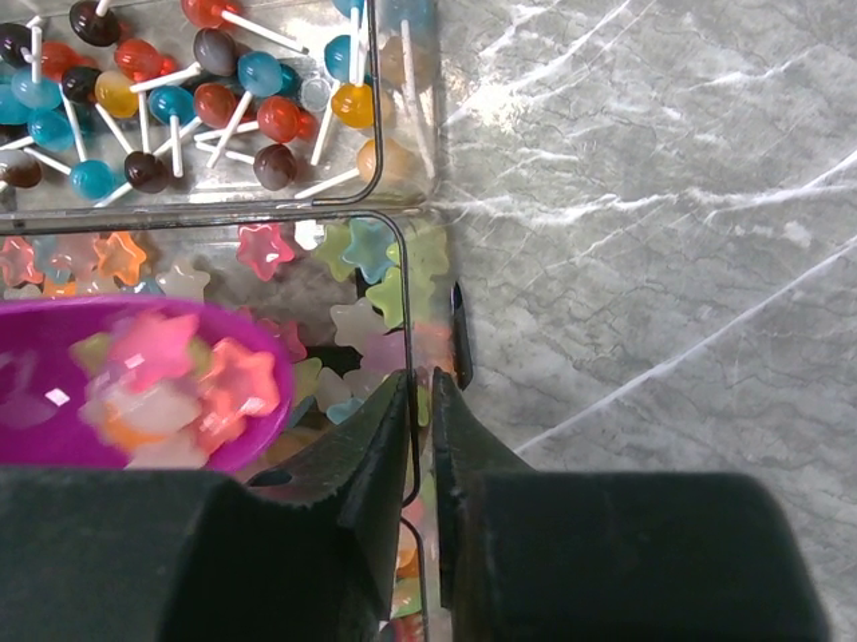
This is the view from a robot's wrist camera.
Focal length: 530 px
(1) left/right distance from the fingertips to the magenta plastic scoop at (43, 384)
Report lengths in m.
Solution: 0.106 left
